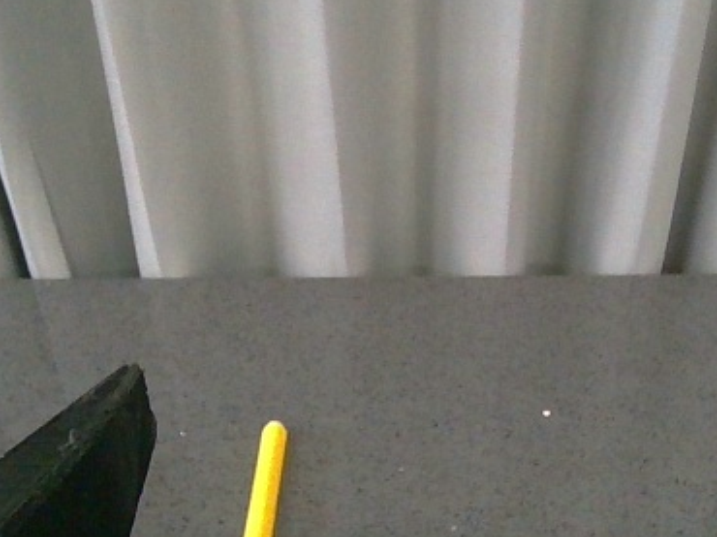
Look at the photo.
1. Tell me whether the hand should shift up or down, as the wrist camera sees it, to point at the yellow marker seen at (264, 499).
down
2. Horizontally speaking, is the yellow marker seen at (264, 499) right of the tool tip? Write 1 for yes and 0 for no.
0
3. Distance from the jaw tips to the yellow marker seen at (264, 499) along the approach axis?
22.9 centimeters
